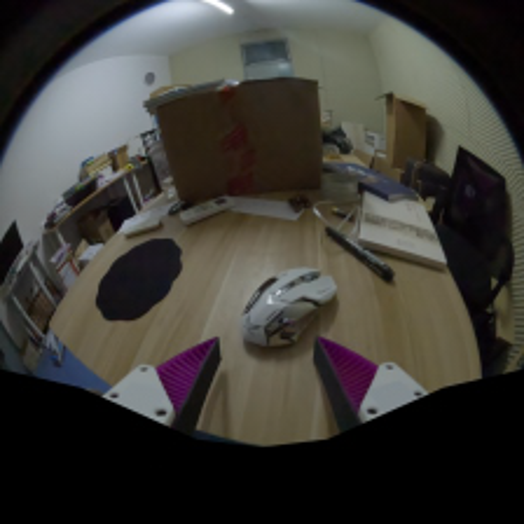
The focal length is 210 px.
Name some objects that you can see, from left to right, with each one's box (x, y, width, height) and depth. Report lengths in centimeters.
- cardboard box: [77, 211, 38, 32], 164.7 cm
- black mouse pad: [96, 239, 86, 81], 32.7 cm
- white paper sheet: [119, 201, 56, 33], 55.5 cm
- clear plastic bottle: [147, 140, 31, 59], 53.4 cm
- cardboard box: [157, 77, 166, 124], 42.5 cm
- white remote control: [180, 196, 54, 29], 45.3 cm
- white paper sheet: [232, 196, 72, 24], 47.1 cm
- white computer mouse: [241, 267, 96, 79], 19.9 cm
- dark blue book: [323, 161, 96, 40], 48.0 cm
- black pen: [325, 227, 68, 54], 25.6 cm
- white book: [358, 192, 89, 77], 31.8 cm
- cardboard box: [372, 152, 30, 30], 188.6 cm

